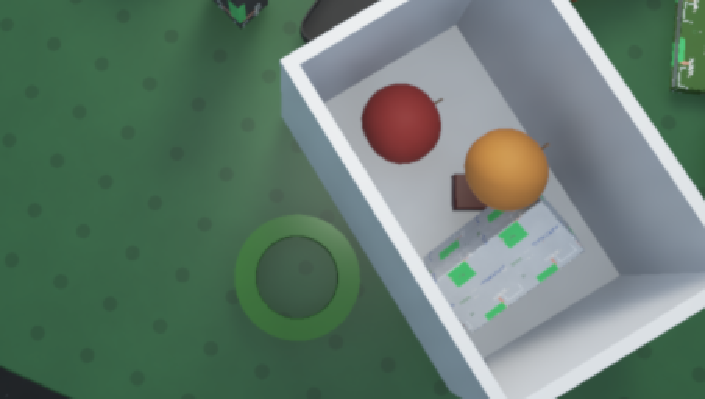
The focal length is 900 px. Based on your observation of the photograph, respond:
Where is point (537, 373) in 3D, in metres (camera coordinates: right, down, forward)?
(0.134, 0.127, 0.691)

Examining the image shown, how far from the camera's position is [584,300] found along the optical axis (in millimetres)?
859

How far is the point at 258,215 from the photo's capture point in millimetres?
859

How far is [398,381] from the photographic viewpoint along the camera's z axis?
85.4 centimetres

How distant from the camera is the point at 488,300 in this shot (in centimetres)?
78.4

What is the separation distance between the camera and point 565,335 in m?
0.76

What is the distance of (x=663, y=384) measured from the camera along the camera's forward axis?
871 millimetres

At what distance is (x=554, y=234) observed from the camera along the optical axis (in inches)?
30.14

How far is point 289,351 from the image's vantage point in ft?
2.79

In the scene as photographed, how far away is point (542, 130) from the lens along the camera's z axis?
33.10 inches

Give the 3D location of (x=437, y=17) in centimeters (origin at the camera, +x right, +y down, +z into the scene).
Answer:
(7.3, -15.8, 79.7)

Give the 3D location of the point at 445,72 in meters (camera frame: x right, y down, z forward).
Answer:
(0.088, -0.122, 0.883)
